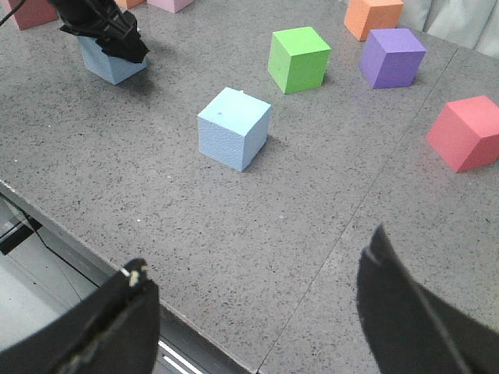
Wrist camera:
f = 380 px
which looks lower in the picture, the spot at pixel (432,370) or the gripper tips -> the spot at pixel (432,370)
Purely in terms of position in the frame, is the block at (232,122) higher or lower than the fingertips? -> higher
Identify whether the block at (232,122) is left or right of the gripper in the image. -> left
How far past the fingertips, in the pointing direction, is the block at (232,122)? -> 0.306 metres
